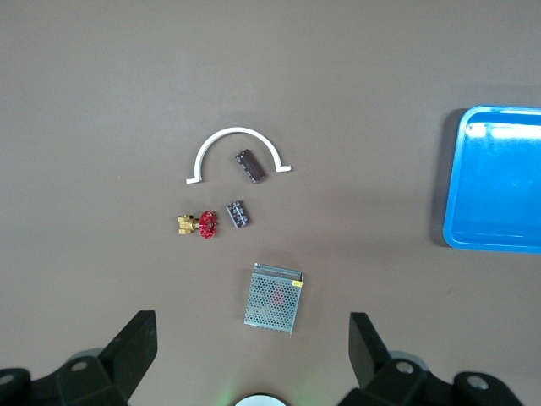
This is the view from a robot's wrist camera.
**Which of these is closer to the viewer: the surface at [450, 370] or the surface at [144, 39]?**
surface at [144, 39]

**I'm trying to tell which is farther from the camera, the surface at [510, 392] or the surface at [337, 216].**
surface at [337, 216]

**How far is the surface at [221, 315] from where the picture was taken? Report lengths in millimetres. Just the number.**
692

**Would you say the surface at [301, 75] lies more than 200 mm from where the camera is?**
yes

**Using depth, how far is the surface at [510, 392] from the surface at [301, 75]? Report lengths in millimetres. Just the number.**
589

